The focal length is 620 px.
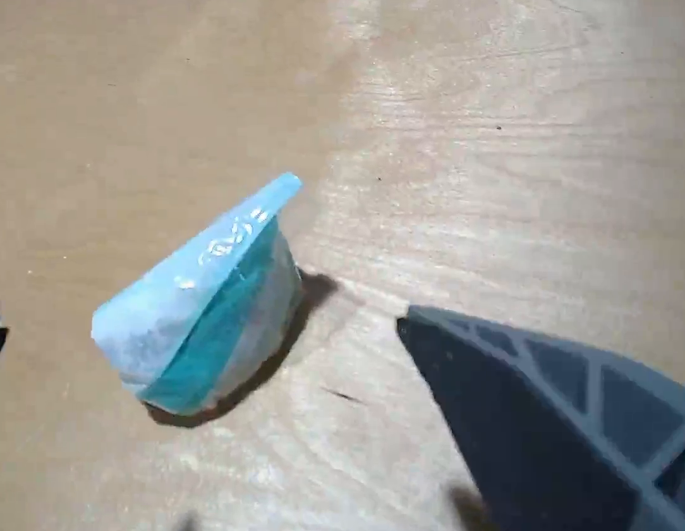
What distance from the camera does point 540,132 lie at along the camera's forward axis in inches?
11.71

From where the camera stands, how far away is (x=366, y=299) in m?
0.243

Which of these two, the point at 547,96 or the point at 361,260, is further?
the point at 547,96

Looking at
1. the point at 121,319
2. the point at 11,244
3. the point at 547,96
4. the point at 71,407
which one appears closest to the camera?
the point at 121,319

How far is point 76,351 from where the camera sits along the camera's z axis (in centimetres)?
23.1

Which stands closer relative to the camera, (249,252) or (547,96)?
(249,252)

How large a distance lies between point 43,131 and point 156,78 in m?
0.076

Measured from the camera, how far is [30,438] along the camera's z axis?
0.209m

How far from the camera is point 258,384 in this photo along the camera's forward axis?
22.2cm

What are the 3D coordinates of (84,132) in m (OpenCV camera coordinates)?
(-0.142, -0.070, 0.322)

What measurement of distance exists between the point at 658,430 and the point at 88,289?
8.74 inches

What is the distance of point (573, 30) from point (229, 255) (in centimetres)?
26.2

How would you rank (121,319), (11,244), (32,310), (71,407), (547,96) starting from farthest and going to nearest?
(547,96)
(11,244)
(32,310)
(71,407)
(121,319)

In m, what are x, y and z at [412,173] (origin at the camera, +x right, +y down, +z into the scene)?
(0.033, -0.040, 0.285)

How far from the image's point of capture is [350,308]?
24.1cm

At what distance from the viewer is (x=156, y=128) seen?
0.320m

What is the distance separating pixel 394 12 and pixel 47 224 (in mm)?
248

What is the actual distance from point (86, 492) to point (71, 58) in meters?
0.298

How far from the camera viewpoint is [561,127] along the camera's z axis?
11.76 inches

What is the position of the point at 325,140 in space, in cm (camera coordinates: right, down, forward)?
(-0.6, -5.9, 30.3)

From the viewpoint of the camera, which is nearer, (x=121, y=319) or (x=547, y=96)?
(x=121, y=319)

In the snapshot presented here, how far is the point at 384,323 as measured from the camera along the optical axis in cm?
23.5

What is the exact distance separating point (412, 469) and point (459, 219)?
105 millimetres
